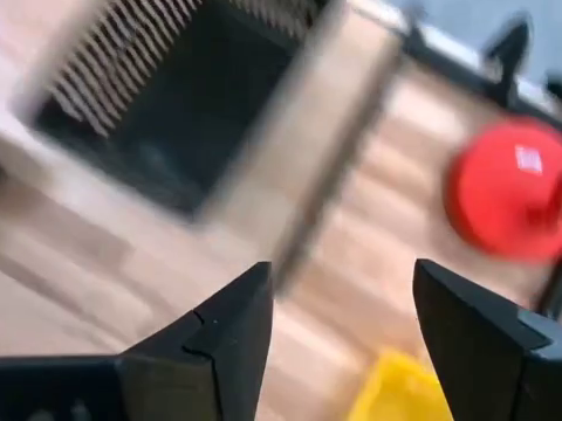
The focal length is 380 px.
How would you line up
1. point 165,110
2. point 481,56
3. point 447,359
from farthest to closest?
point 481,56 > point 165,110 > point 447,359

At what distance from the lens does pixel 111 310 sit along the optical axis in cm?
38.6

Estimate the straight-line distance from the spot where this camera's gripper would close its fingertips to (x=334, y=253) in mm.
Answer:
288

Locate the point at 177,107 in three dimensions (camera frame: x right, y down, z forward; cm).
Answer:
(-8.7, -8.8, 33.1)

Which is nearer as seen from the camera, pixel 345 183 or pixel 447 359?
pixel 447 359

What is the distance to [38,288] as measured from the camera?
0.39 m

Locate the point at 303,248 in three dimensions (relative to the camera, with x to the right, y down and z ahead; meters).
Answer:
(0.024, 0.039, 0.392)

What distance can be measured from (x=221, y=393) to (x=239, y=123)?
28.9 cm

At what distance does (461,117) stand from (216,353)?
1.340 feet

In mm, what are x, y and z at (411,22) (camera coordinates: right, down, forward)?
(137, -197, 386)

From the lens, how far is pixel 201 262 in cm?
39.1

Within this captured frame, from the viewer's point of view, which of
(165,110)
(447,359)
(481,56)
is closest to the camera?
(447,359)

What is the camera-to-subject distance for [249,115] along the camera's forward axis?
0.33 metres

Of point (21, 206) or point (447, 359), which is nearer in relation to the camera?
point (447, 359)

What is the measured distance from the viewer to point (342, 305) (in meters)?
0.39

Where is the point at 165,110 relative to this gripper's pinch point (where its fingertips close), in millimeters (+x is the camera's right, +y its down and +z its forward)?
(-117, -104, 222)

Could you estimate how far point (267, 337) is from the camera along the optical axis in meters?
0.09

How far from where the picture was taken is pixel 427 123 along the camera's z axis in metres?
0.39

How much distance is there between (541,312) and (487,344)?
1.300ft

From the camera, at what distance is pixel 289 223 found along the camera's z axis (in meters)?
0.40

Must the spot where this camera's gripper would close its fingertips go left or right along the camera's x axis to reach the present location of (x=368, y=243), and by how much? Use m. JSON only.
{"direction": "right", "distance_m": 0.072}

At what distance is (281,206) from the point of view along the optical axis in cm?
39.8

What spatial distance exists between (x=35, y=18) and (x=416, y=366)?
0.54 m

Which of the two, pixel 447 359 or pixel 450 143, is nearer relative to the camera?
pixel 447 359

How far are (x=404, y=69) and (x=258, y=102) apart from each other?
0.17 m

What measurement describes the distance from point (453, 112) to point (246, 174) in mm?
231

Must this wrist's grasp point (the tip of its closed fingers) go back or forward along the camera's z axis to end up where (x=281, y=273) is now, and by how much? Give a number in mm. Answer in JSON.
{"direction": "forward", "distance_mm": 282}
